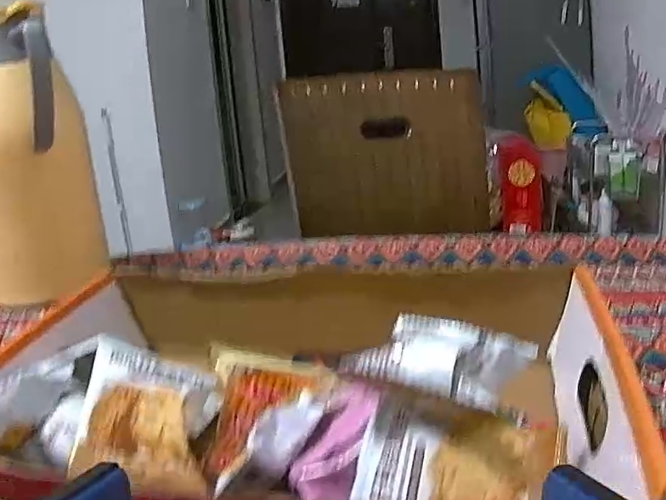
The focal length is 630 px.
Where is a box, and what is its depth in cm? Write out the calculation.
Location: (386, 150)
Endpoints: (286, 160), (485, 149)
Size in pixels = √((485 − 286)² + (160 − 149)²) = 199 px
True size ≈ 36.9 cm
Depth = focal length × true size / size in pixels = 630 × 36.9 / 199 = 116.8 cm
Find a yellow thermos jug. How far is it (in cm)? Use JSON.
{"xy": [27, 153], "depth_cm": 53.0}
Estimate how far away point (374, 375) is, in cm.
20.9
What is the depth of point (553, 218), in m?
1.867
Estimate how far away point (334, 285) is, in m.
0.404
